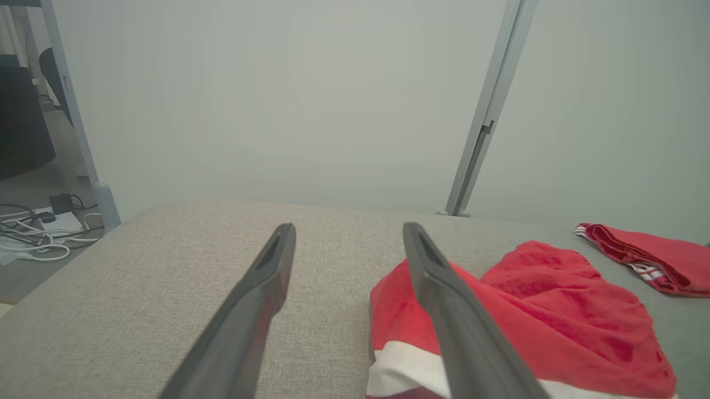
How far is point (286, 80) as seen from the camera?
2.041 ft

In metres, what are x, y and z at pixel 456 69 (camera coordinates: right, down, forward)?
(0.235, -0.332, 0.625)

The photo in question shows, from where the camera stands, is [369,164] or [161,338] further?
[369,164]

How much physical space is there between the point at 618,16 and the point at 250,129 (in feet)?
2.95

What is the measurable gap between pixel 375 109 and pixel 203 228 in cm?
47.6

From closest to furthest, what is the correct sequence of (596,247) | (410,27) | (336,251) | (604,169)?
(336,251)
(596,247)
(410,27)
(604,169)

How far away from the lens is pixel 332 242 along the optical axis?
351 millimetres

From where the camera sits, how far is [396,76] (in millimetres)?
628

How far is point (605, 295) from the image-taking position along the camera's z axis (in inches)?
8.01

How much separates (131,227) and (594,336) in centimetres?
51.1

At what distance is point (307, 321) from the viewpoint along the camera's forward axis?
9.34 inches

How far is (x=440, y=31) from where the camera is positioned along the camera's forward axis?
0.59 metres

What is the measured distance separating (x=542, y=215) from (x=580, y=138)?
242mm

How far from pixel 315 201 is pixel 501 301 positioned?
2.083 feet

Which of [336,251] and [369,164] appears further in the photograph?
[369,164]

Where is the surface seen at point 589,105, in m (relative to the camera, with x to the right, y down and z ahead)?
(0.598, -0.274, 0.671)

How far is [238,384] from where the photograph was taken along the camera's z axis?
0.06m

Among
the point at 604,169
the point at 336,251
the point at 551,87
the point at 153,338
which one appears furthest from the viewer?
the point at 604,169

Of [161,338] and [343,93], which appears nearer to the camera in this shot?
[161,338]

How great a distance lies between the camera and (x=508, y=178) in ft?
2.52

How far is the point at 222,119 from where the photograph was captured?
65.5 cm

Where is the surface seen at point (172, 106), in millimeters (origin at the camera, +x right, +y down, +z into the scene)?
(-439, -252, 635)

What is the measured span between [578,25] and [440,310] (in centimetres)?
83.9
